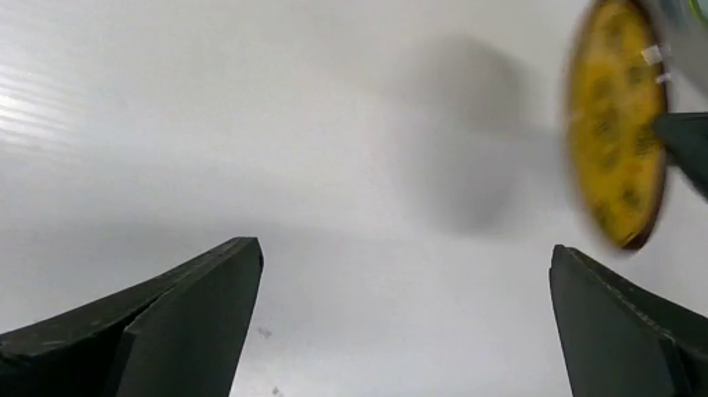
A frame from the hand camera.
Input: left or right of the gripper, the mustard plate at pixel <611, 120>?
Options: right | left
Output: right
Input: Tell me the along-axis distance from the gripper's tips to the mustard plate at pixel <611, 120>.
Options: 8.5 centimeters | 15.5 centimeters | 28.1 centimeters
Output: 15.5 centimeters
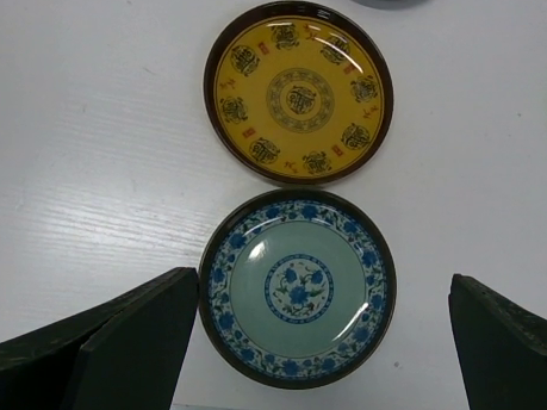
Input: left or right of the gripper, the teal plate at pixel <298, 287>?
Options: right | left
Output: left
Input: Tell me the along-axis distance from the gripper's tips to the teal plate at pixel <298, 287>.
Options: 7.5 centimeters | 11.4 centimeters
Output: 11.4 centimeters
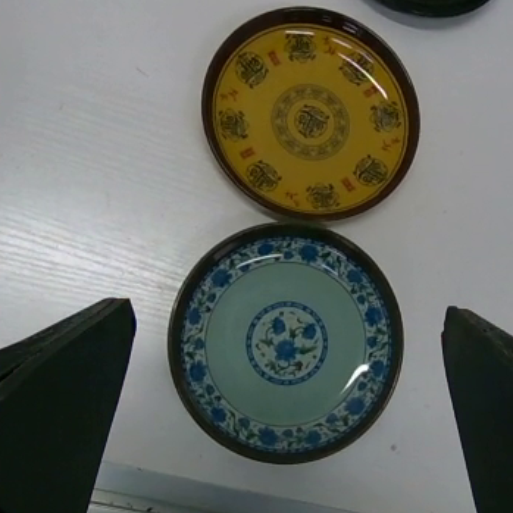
Input: Tell me the along-axis distance from the gripper's tips to the round mustard patterned plate at pixel <310, 112>.
Options: 24.8 centimeters | 14.2 centimeters | 8.2 centimeters
Output: 24.8 centimeters
